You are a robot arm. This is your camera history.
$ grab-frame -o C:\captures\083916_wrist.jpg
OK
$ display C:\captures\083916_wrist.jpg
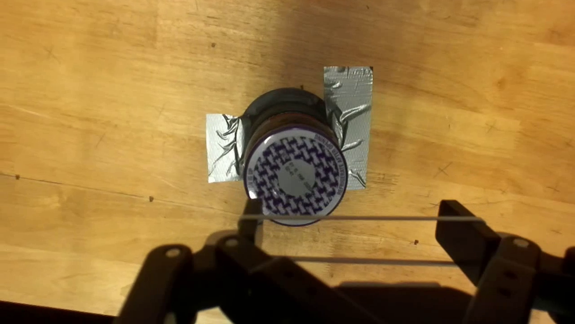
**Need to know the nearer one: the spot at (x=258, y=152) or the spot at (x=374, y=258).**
the spot at (x=258, y=152)

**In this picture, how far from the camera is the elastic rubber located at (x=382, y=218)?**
~13.8 inches

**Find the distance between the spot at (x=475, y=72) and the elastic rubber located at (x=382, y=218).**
~6.7 inches

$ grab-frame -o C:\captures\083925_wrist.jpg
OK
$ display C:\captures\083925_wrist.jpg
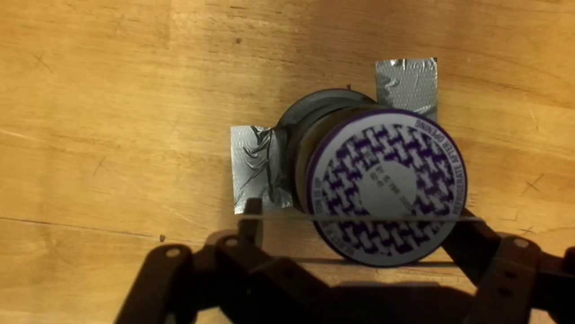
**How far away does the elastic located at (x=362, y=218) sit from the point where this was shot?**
~5.2 inches

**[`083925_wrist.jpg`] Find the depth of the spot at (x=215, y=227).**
~10.7 inches

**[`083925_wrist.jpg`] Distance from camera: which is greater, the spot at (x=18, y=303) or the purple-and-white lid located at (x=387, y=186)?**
the spot at (x=18, y=303)

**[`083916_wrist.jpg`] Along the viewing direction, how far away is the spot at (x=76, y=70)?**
~12.3 inches

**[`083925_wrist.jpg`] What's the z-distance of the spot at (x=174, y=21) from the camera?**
~9.7 inches

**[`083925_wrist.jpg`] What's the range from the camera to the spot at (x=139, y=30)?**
~9.7 inches

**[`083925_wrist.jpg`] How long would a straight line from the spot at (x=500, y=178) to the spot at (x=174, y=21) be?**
~11.2 inches

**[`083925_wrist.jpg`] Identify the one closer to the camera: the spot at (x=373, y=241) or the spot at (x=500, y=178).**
the spot at (x=373, y=241)

